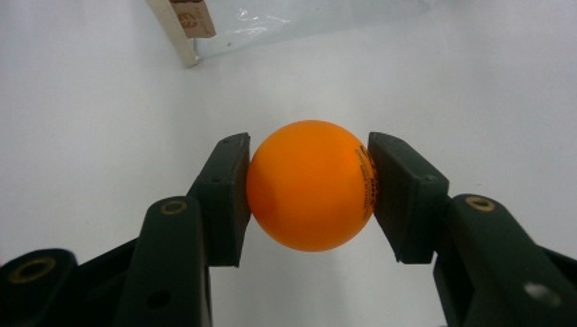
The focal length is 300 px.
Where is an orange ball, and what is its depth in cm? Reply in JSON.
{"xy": [310, 177], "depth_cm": 8.5}
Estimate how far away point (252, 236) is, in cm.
19.5
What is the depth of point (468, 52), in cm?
19.3
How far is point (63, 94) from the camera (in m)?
0.214
